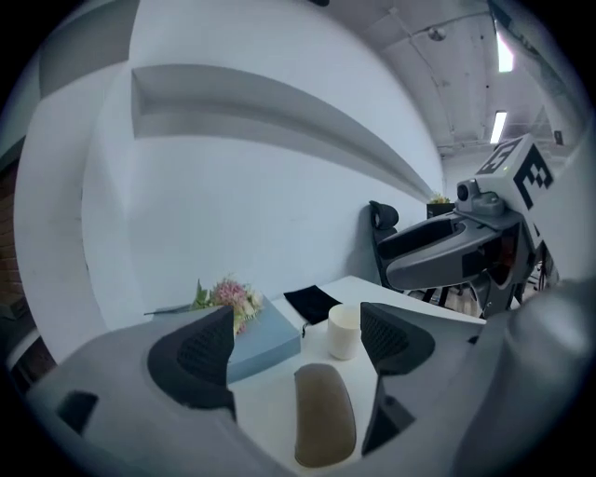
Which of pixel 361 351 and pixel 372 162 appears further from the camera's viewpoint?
pixel 372 162

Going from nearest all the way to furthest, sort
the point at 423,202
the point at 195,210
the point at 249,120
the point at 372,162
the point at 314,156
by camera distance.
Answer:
the point at 195,210, the point at 249,120, the point at 314,156, the point at 372,162, the point at 423,202

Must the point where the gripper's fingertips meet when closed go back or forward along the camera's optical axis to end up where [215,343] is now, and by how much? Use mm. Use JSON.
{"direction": "back", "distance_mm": 55}

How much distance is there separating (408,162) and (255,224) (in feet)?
3.766

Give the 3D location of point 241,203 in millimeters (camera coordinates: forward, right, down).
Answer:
(448, -192, -113)

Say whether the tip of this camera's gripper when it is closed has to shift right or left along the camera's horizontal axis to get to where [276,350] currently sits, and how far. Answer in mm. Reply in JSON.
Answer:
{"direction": "left", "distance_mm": 51}

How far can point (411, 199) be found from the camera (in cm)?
123.2

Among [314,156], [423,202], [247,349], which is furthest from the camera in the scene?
[423,202]

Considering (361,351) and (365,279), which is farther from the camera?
(365,279)

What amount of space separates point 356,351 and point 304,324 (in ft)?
0.546

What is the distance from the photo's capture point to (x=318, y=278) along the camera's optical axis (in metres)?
0.641

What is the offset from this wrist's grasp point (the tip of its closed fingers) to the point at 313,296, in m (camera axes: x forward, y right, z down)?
(0.386, 0.047, 0.169)

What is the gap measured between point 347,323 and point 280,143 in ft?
2.027

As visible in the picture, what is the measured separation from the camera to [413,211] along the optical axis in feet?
4.241

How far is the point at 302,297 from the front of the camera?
1.625ft

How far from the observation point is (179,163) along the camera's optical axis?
12.89 inches

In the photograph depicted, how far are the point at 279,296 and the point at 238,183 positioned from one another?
45.2 cm

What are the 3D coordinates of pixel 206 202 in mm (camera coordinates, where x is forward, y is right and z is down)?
(389, -290, -109)

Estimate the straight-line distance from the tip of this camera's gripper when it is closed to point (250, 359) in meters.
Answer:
0.207

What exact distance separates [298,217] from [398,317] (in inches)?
20.90

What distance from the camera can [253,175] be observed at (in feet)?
1.503

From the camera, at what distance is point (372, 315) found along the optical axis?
0.070 metres

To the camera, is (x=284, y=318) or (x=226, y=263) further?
(x=226, y=263)

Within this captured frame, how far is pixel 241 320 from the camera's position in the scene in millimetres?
257

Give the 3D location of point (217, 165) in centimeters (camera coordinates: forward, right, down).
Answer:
(39.1, -26.4, -23.4)

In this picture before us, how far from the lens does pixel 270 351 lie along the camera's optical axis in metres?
0.218

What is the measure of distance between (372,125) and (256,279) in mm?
897
